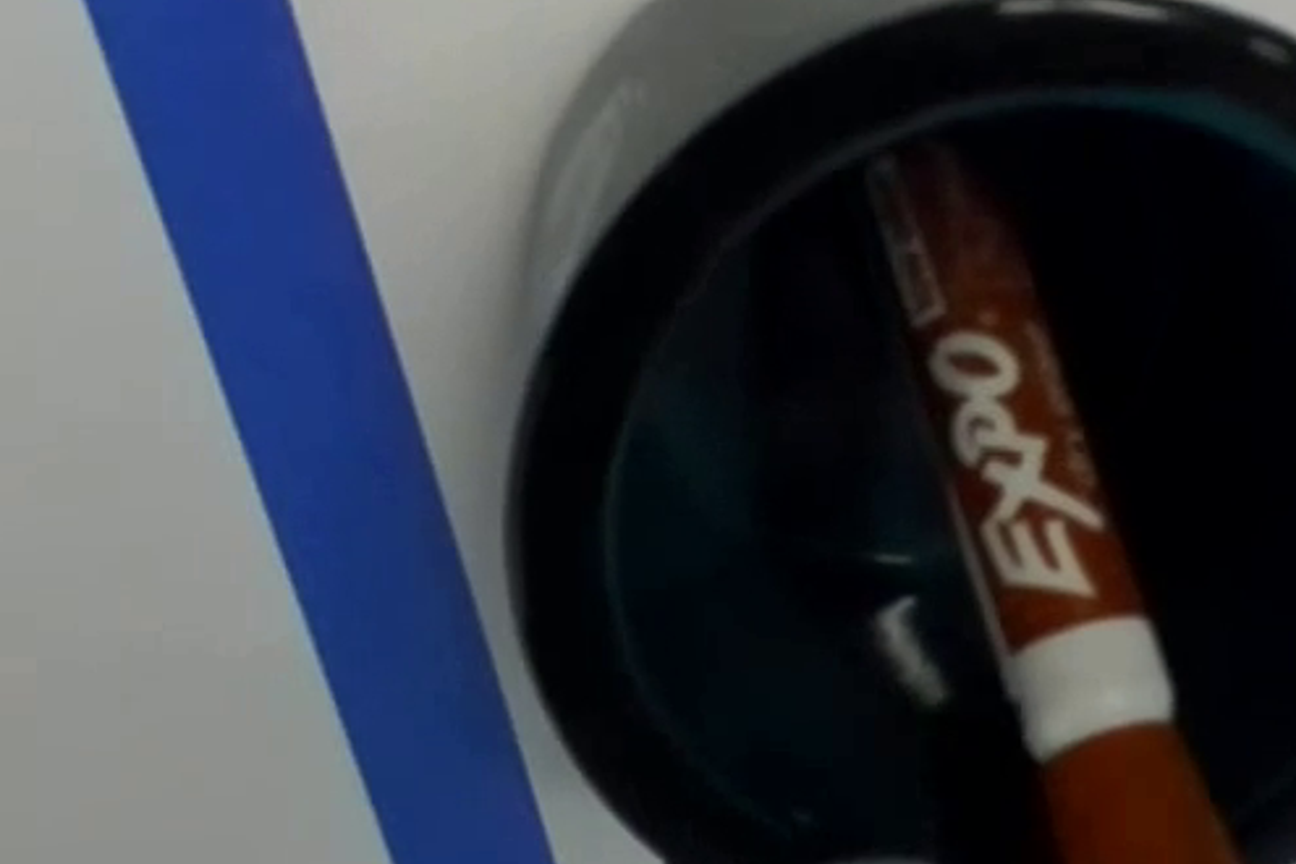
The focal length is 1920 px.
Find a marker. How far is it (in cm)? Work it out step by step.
Location: (1019, 454)
Opposite edges: (980, 601), (1123, 550)
Apparent size = √((1123 - 980)² + (601 - 550)²) = 152 px
Physical size ≈ 1.6 cm
Depth = focal length · physical size / apparent size = 1920 · 1.6 / 152 = 20.2 cm
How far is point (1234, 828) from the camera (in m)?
0.210
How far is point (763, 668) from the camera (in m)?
0.229
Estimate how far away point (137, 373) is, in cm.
25.8
